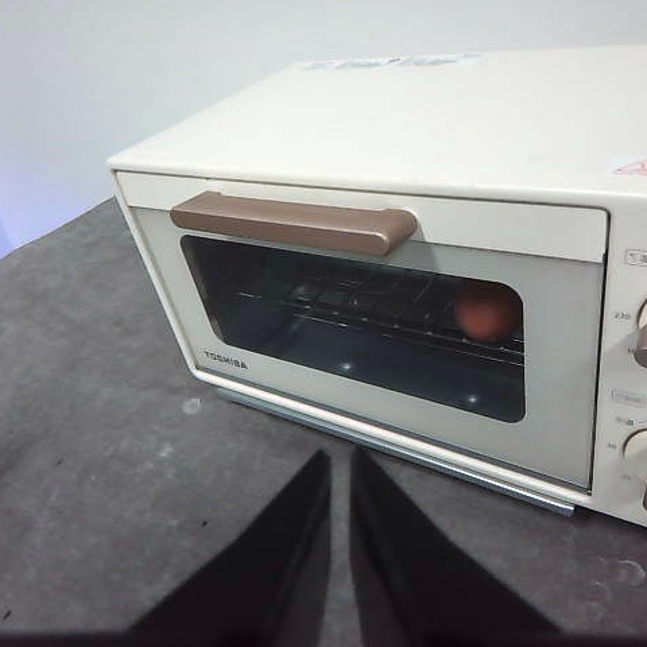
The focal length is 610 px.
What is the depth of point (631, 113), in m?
0.278
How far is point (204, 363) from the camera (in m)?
0.457
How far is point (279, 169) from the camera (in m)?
0.305
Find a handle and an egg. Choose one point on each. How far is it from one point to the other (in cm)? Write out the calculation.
Handle: at (313, 225), depth ≈ 27.4 cm
Egg: at (489, 309), depth ≈ 28.5 cm
Gap in the image plane ≈ 9.1 cm
Depth gap = 28.5 − 27.4 = 1.1 cm
Distance = √(gap in the image plane² + depth gap²) = √(9.1² + 1.1²) = 9.2 cm
